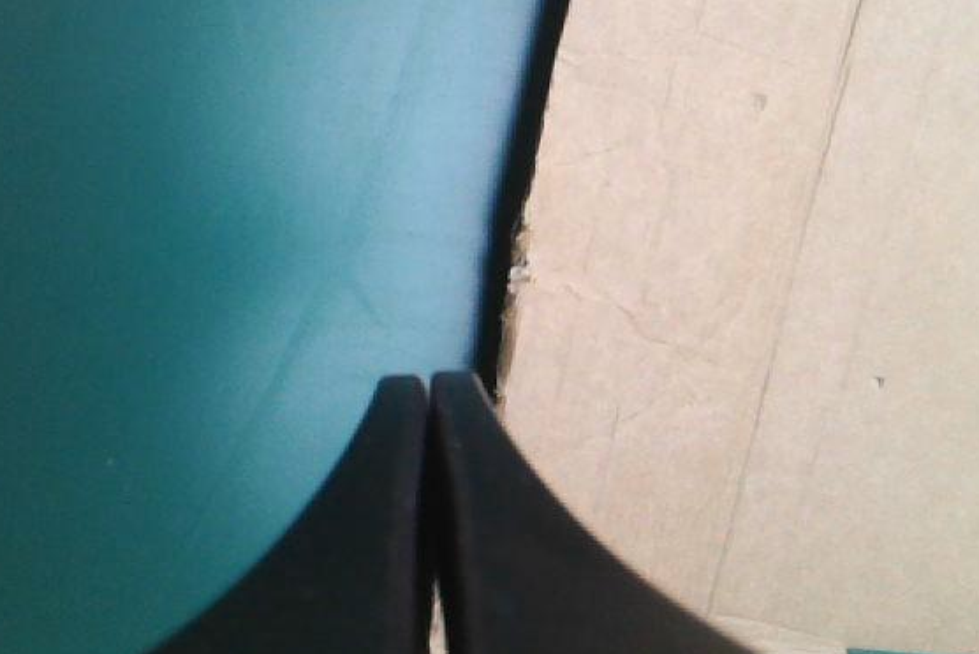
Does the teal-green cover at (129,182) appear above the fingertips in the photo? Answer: yes
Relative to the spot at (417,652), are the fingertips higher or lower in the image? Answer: higher
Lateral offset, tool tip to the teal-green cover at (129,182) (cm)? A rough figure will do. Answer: 8 centimetres left
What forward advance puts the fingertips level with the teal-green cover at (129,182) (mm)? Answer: 113 millimetres
